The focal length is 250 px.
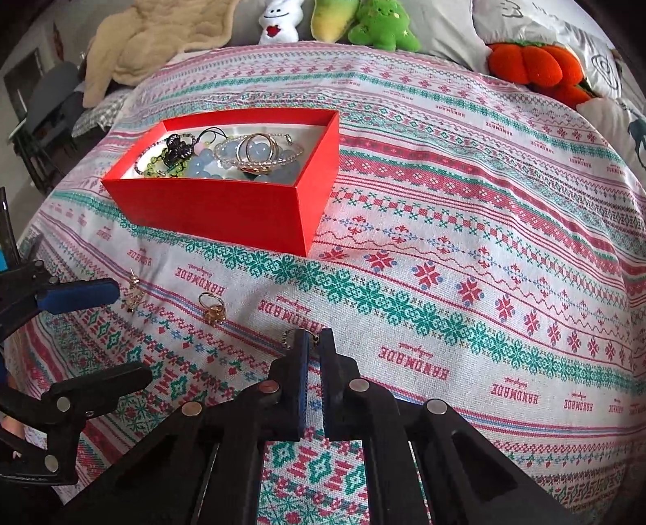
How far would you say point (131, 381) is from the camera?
8.1 cm

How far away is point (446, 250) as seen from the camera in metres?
0.150

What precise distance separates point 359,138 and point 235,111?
0.115 m

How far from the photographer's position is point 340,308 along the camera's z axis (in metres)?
0.132

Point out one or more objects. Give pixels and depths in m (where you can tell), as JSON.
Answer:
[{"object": "red box", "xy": [224, 210], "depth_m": 0.137}, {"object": "patterned cloth", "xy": [464, 242], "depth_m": 0.152}, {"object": "beige blanket", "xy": [158, 38]}, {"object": "silver ring", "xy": [288, 337]}, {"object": "orange pumpkin plush", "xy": [534, 66]}, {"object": "gold ring", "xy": [212, 309]}]

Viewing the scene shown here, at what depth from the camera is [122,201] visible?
0.156 meters

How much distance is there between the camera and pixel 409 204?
0.176 m

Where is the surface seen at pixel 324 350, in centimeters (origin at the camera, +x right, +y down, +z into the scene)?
(0.1, 3.7, 10.1)

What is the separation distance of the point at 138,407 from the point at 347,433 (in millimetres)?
123

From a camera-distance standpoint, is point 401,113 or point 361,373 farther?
point 401,113

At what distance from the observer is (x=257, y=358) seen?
122mm

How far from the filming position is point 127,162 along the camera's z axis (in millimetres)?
161

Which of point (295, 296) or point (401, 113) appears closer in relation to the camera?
point (295, 296)

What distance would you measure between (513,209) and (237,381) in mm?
235

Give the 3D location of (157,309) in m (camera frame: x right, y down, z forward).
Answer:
(-0.111, 0.030, 0.140)

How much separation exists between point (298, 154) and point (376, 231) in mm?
72

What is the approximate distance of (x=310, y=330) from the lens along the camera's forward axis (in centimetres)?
12.9

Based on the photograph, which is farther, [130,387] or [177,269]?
[177,269]
